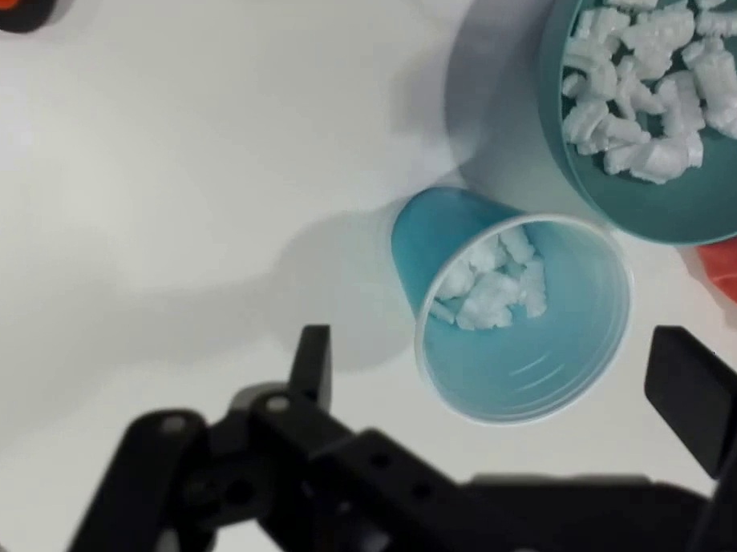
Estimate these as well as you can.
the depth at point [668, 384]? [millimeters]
147 mm
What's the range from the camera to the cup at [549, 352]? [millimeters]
293 mm
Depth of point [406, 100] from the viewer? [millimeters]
310 mm
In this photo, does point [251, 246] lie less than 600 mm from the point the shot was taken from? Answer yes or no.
Yes
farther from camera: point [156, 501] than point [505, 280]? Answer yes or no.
No
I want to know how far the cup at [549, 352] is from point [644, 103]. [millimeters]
148 mm
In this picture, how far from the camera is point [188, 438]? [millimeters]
103 mm
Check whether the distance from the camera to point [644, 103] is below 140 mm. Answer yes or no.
No
